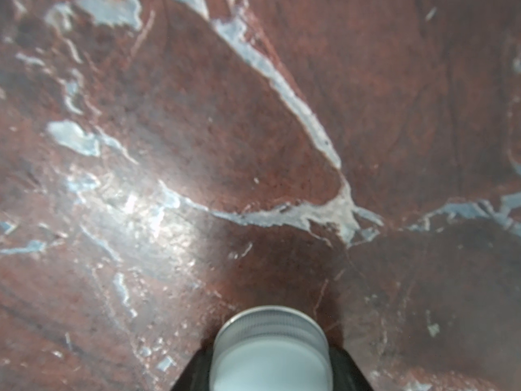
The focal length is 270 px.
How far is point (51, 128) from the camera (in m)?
0.070
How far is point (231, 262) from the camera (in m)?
0.084
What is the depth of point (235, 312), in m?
0.090
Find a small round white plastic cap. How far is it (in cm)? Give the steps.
Position in the image: (272, 372)
Edges: (211, 370), (331, 370)
Size in pixels = 331 − 211 = 120 px
Actual size ≈ 3.7 cm
Depth = focal length × actual size / size in pixels = 270 × 3.7 / 120 = 8.3 cm
